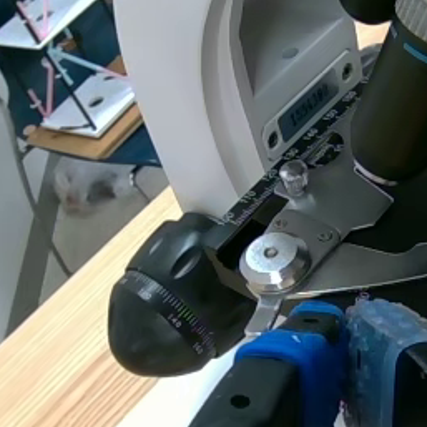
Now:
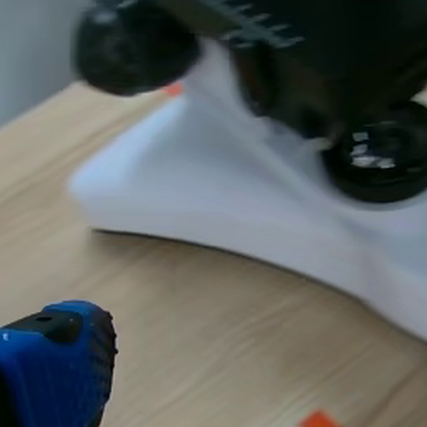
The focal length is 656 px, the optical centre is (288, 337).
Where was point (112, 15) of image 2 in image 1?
[158, 288]
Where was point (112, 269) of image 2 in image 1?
out of view
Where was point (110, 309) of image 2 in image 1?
out of view
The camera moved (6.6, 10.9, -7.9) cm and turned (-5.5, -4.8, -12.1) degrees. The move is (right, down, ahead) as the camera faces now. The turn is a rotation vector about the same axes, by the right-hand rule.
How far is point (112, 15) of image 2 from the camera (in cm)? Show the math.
Match in image 1: (158, 288)
Lens distortion: small
Corrected for the turn = (158, 288) rotated by (5.5, 4.8, 12.1) degrees = (232, 205)
Shift in y = 205 − 15 = 190 px
Pixels from centre = 205 − 337 = -132 px
Depth = (focal length × move down − pixels from centre × move ahead) ÷ shift = (656 × 10.9 − (-132) × (-7.9)) ÷ 190 = (7150.4 − 1042.8) ÷ 190 = 6107.6 ÷ 190 = 32.1 cm
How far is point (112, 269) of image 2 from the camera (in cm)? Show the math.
Match in image 1: out of view, so can't triangulate
Depth by eye ≈ 42.2 cm
